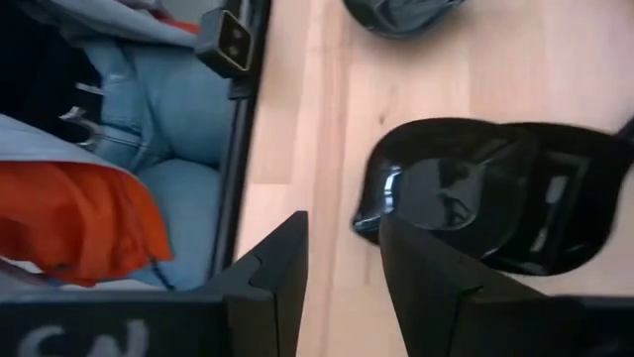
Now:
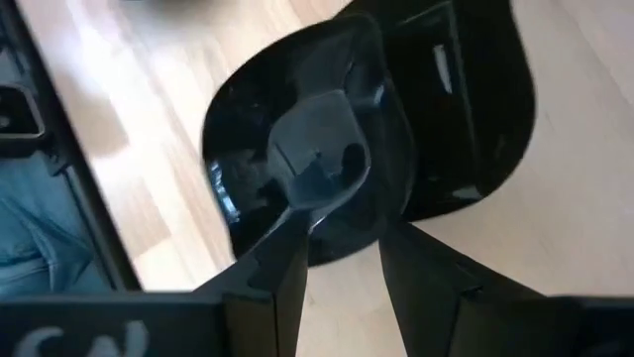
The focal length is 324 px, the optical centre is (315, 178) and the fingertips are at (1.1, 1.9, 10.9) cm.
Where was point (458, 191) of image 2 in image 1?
[526, 263]
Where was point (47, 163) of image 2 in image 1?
[230, 88]
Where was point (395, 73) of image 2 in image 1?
[530, 179]
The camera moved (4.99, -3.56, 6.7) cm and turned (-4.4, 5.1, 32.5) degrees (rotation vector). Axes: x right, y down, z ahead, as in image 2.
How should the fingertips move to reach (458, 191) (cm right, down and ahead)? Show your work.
In image 1: (526, 263)
Lens distortion: small
Corrected for the turn = (526, 263) rotated by (4.4, -5.1, -32.5) degrees = (493, 123)
Shift in y = 123 - 191 = -68 px
Pixels from centre = 123 - 178 = -55 px
Depth = (focal length · move down - pixels from centre · move ahead) / shift = (324 · (-3.56) - (-55) · 6.7) / (-68) = (-1153.44 - (-368.5)) / (-68) = -784.94 / (-68) = 11.5 cm
Right of the camera = (x - centre x) · depth / focal length = (458 - 315) · 11.5 / 324 = 5.1 cm
Down from the camera = (y - centre y) · depth / focal length = (191 - 178) · 11.5 / 324 = 0.5 cm
Offset = (right, down, depth) - fingertips = (5.1, 0.5, 11.5) - (1.1, 1.9, 10.9) = (4.0, -1.4, 0.6) cm
Between the fingers? maybe
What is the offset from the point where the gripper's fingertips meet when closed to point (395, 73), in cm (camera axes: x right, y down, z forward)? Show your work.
In image 1: (530, 179)
Lens distortion: small
Corrected for the turn = (530, 179) rotated by (4.4, -5.1, -32.5) degrees = (457, 52)
Shift in x = 457 - 395 = 62 px
Pixels from centre = 457 - 315 = 142 px
Depth = (focal length · move right - pixels from centre · move ahead) / shift = (324 · 4.99 - 142 · 6.7) / 62 = (1616.76 - 951.4) / 62 = 665.36 / 62 = 10.7 cm
Right of the camera = (x - centre x) · depth / focal length = (395 - 315) · 10.7 / 324 = 2.6 cm
Down from the camera = (y - centre y) · depth / focal length = (73 - 178) · 10.7 / 324 = -3.5 cm
Offset = (right, down, depth) - fingertips = (2.6, -3.5, 10.7) - (1.1, 1.9, 10.9) = (1.5, -5.4, -0.2) cm
Between the fingers? no
